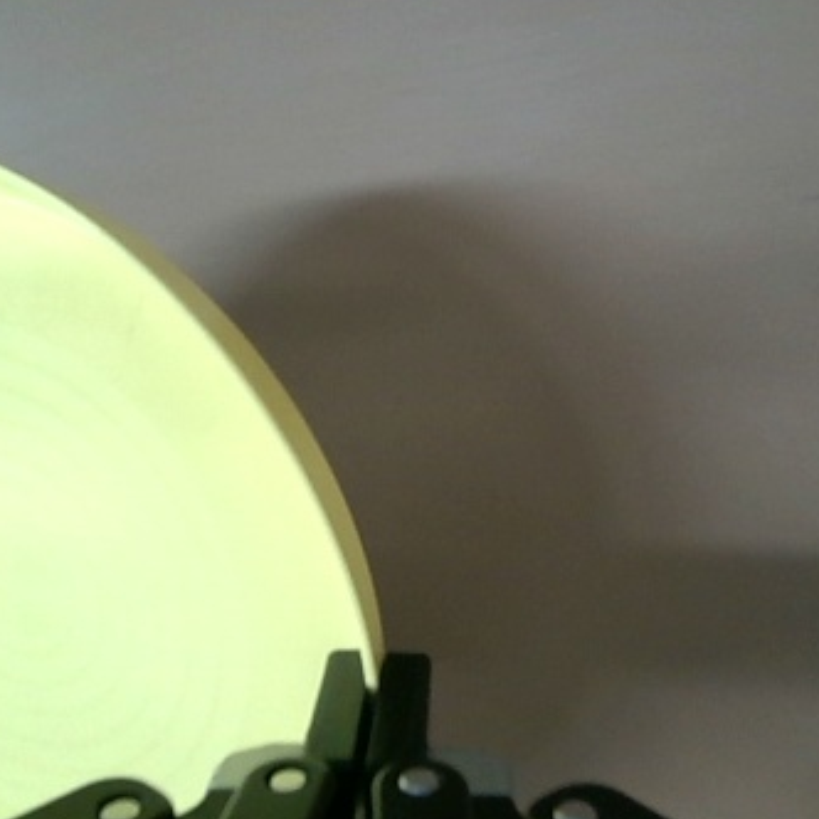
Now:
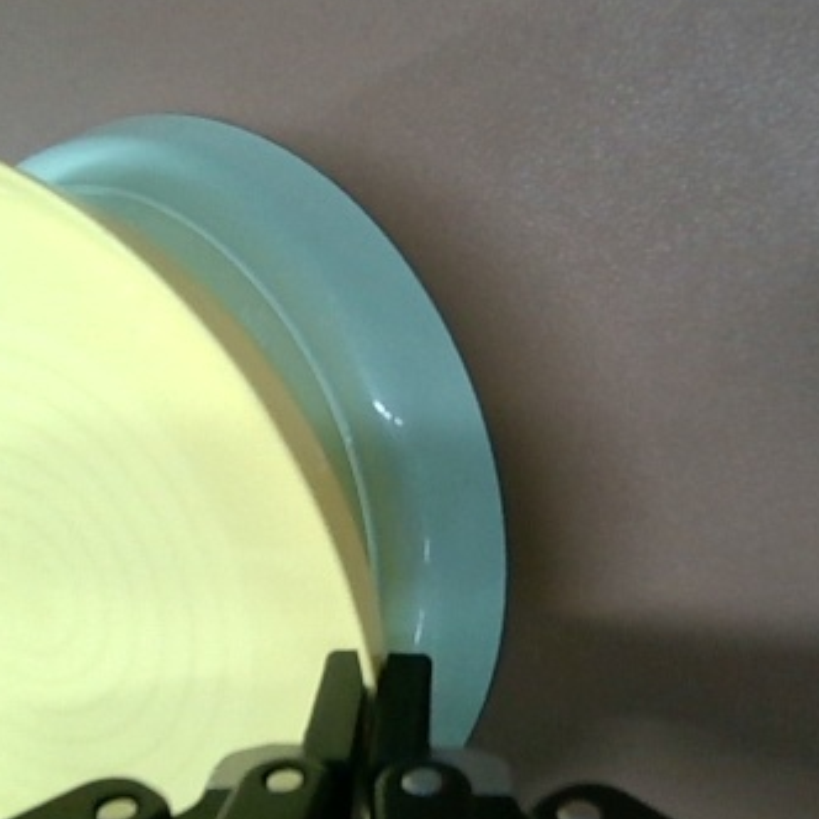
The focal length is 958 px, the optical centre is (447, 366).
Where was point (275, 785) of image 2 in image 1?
on the gripper
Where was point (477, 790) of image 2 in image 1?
on the gripper
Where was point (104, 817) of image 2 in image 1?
on the gripper
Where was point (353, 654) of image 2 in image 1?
on the gripper
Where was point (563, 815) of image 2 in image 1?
on the gripper
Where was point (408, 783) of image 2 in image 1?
on the gripper
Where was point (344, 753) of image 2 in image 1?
on the gripper
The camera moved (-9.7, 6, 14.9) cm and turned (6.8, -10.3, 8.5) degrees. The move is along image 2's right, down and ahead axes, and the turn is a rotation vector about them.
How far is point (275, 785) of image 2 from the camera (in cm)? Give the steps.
Same point in image 1: it moves with the camera, so can't triangulate
Depth by eye ≈ 11.6 cm
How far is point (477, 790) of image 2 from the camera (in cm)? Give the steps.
Same point in image 1: it moves with the camera, so can't triangulate
Depth by eye ≈ 12.3 cm
